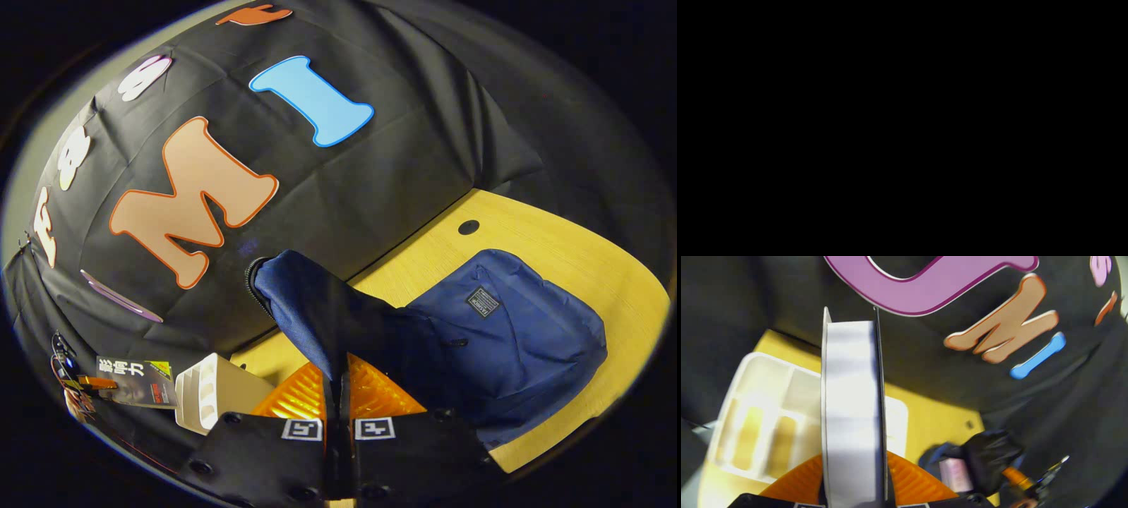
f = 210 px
Q1. What's the distance from my viewpoint to the yellow bench at pixel (926, 422)? Roughly is fine. Answer in a sentence.
A1. Looking through the camera, the yellow bench at pixel (926, 422) is about 80 centimetres away.

Q2. Can you tell me whether the spot at (748, 268) or the navy schoolbag at pixel (938, 457) is closer to the camera? Answer in a sentence.
A2. Between the spot at (748, 268) and the navy schoolbag at pixel (938, 457), the one that comes first in depth is the spot at (748, 268).

Q3. The book at pixel (851, 431) is how far from the camera? Roughly is fine. Answer in a sentence.
A3. The picture puts the book at pixel (851, 431) at a depth of 11 centimetres.

Q4. What's the camera depth reading for the spot at (919, 285)? Roughly is fine. Answer in a sentence.
A4. Along the camera's viewing axis, the spot at (919, 285) is 28 centimetres out.

